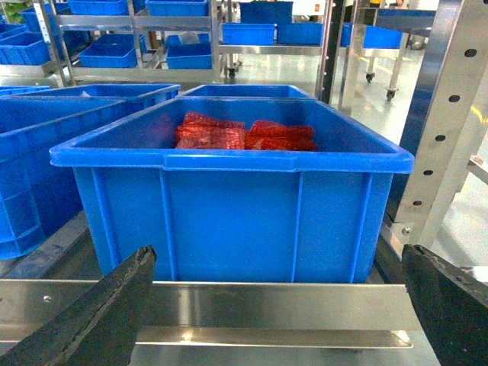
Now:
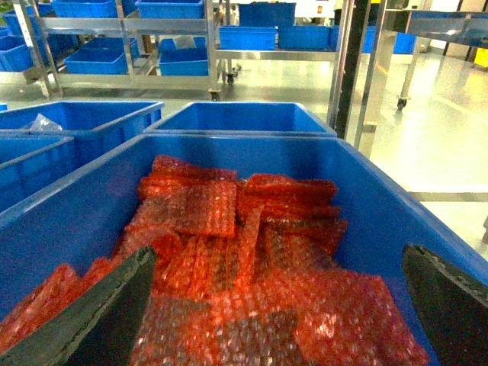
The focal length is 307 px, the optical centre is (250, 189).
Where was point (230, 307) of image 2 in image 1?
hidden
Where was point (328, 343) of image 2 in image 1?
hidden
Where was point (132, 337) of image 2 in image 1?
on the gripper
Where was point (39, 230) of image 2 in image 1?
[136, 131]
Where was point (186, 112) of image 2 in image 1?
[200, 90]
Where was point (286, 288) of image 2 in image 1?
hidden
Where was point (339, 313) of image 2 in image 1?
hidden
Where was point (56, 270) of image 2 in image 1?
hidden
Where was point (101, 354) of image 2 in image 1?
on the gripper
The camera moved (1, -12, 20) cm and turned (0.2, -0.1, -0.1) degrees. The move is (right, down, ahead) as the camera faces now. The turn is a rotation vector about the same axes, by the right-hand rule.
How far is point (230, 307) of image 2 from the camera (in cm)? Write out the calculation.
In image 1: hidden, so can't triangulate
Depth by eye ~ 25.5 cm
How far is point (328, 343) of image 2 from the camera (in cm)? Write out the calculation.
In image 1: hidden, so can't triangulate
Depth by eye ~ 21.5 cm
